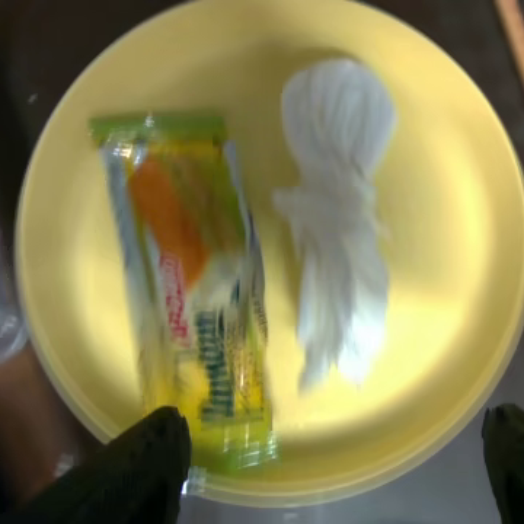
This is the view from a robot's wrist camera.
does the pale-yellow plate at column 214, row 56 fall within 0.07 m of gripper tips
Nope.
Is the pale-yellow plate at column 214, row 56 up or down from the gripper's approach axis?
Up.
